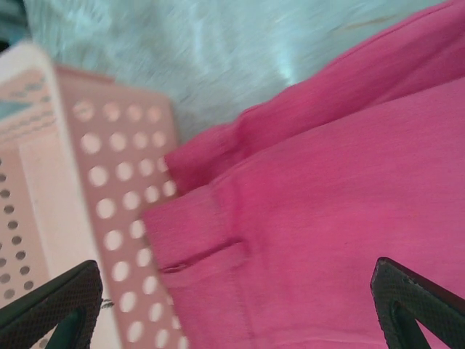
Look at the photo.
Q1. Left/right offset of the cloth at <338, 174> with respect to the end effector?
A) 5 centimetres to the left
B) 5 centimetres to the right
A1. B

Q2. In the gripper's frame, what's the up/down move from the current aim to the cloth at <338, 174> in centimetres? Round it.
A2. 1 centimetre up

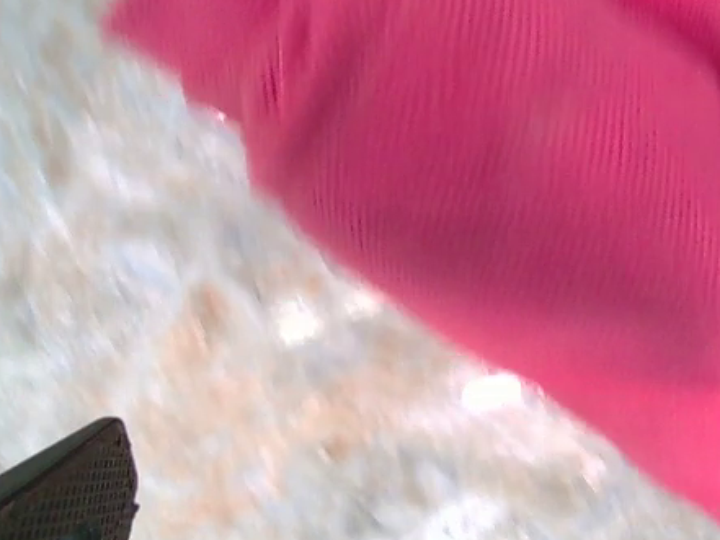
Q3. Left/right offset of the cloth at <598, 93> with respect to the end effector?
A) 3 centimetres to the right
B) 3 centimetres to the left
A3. A

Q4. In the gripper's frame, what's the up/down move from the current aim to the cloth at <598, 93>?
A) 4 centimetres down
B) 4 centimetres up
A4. B

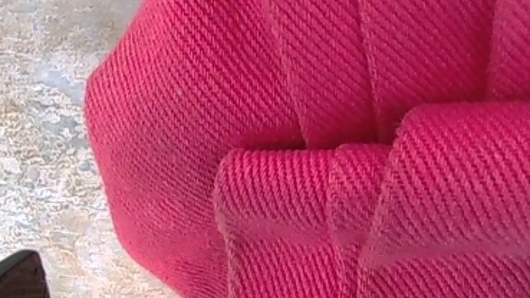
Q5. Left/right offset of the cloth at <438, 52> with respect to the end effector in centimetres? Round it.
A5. 2 centimetres to the right

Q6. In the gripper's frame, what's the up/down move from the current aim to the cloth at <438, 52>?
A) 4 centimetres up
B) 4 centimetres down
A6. A

